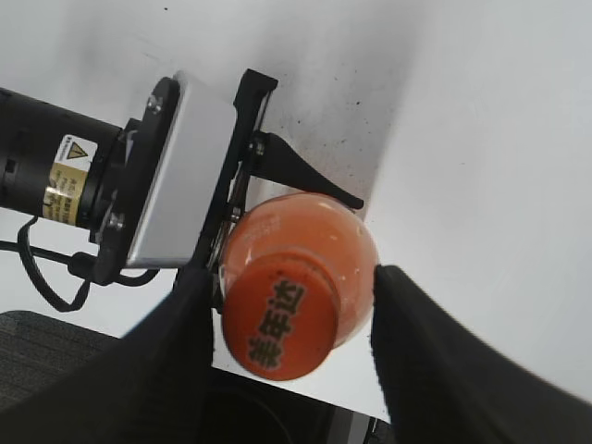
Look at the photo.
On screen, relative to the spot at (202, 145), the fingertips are lower.
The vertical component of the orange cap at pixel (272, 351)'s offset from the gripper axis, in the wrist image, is 0.01 m down.
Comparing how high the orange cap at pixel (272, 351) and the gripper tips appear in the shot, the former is lower.
